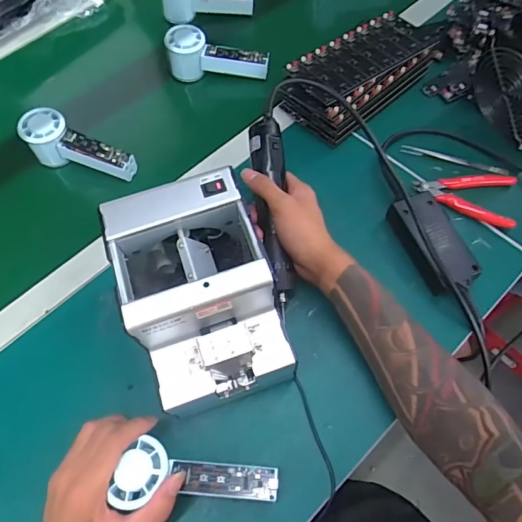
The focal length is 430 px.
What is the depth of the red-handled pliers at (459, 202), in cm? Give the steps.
Opposite edges: (415, 184), (513, 185)
True size across the view ≈ 12.1 cm
Size in the image = √((513 - 415)² + (185 - 184)²) = 98 px
Distance from the camera = focal length · true size / size in the image = 430 · 12.1 / 98 = 53.1 cm
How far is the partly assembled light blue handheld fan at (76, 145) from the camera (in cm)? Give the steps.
Opposite edges: (20, 117), (130, 181)
True size across the view ≈ 17.0 cm
Size in the image = √((130 - 20)² + (181 - 117)²) = 127 px
Distance from the camera = focal length · true size / size in the image = 430 · 17.0 / 127 = 57.6 cm
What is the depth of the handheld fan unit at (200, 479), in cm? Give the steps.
Opposite edges: (110, 482), (278, 469)
True size across the view ≈ 14.6 cm
Size in the image = √((278 - 110)² + (482 - 469)²) = 169 px
Distance from the camera = focal length · true size / size in the image = 430 · 14.6 / 169 = 37.1 cm
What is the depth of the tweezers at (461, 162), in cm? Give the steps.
Opposite edges: (400, 147), (509, 173)
True size across the view ≈ 14.5 cm
Size in the image = √((509 - 400)² + (173 - 147)²) = 112 px
Distance from the camera = focal length · true size / size in the image = 430 · 14.5 / 112 = 55.7 cm
